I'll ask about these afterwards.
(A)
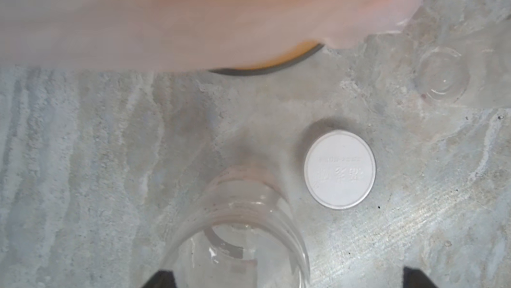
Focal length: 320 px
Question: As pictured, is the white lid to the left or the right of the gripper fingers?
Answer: right

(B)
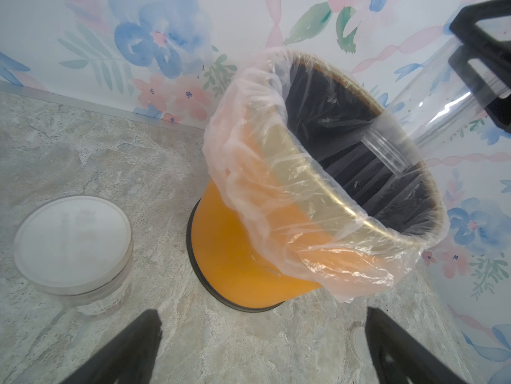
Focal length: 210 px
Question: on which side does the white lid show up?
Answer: left

